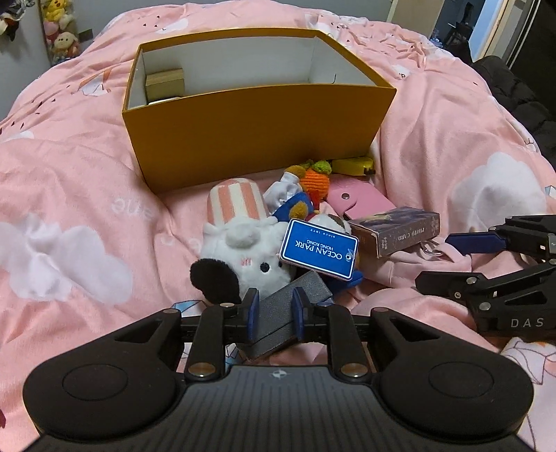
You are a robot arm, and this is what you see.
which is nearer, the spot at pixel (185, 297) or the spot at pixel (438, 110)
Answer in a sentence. Of the spot at pixel (185, 297) and the spot at pixel (438, 110), nearest the camera position is the spot at pixel (185, 297).
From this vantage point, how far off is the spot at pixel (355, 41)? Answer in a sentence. The spot at pixel (355, 41) sits 67.5 centimeters from the camera.
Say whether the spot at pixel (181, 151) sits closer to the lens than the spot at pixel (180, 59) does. Yes.
